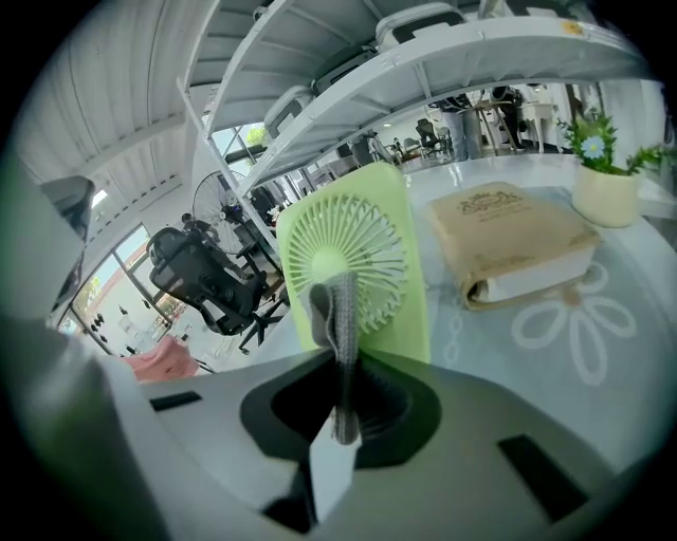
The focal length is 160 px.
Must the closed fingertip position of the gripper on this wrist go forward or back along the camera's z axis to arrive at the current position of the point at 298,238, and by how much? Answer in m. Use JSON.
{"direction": "forward", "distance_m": 0.031}

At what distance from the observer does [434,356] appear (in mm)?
116

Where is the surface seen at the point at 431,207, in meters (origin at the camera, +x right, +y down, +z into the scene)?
(0.149, -0.106, 0.245)

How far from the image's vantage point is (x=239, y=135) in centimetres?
315.6

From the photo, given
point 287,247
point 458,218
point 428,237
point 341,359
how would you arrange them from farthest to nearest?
1. point 428,237
2. point 458,218
3. point 287,247
4. point 341,359

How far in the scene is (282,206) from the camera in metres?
4.08

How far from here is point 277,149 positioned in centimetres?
47.0

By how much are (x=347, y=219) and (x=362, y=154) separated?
2.50m

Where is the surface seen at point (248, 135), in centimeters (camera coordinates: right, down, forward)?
(-274.9, -378.9, 331.7)

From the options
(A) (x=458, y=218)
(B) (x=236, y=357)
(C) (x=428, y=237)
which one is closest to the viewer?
(A) (x=458, y=218)

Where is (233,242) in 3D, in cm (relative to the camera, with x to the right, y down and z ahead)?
(-242.4, -57.0, 302.5)

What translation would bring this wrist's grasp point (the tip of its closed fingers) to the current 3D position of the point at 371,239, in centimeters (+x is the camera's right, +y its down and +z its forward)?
(2.5, -7.2, -0.4)

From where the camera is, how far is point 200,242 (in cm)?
70.1

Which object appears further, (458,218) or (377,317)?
(458,218)

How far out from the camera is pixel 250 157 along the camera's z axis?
3529 mm

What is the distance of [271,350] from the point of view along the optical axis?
0.21 metres

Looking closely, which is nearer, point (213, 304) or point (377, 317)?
point (377, 317)

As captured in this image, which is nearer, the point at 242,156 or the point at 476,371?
the point at 476,371

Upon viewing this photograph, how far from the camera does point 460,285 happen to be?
12.4cm

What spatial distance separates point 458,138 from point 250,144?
16.593 ft

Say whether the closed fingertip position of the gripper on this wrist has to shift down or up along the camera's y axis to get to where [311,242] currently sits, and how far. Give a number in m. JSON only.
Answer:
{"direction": "up", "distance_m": 0.075}

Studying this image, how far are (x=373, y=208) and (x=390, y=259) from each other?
0.04m

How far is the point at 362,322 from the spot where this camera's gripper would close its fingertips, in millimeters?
26

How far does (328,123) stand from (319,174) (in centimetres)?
160.6

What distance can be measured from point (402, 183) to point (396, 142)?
5.38 meters

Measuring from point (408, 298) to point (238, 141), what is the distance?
556.9 centimetres

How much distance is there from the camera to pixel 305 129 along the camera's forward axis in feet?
1.28
